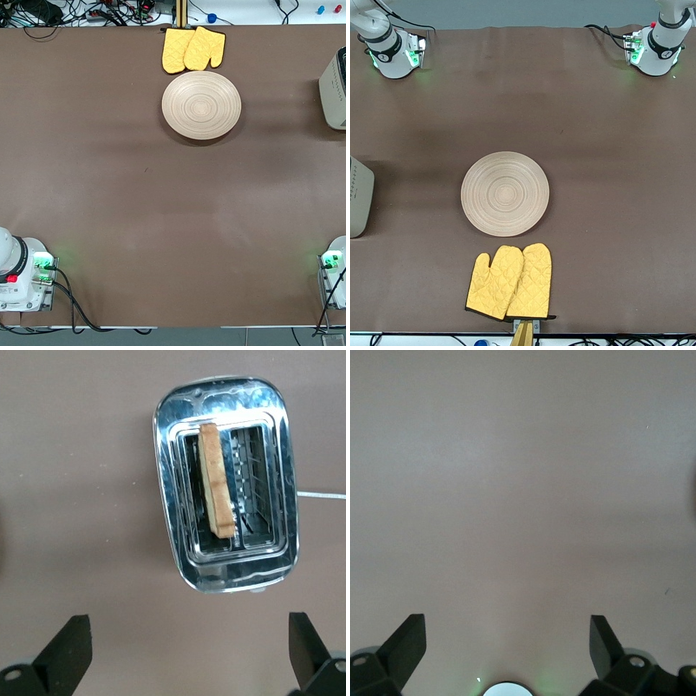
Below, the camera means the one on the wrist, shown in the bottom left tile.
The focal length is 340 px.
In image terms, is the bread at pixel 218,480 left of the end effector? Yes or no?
No.
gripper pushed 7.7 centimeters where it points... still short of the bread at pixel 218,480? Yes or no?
Yes.
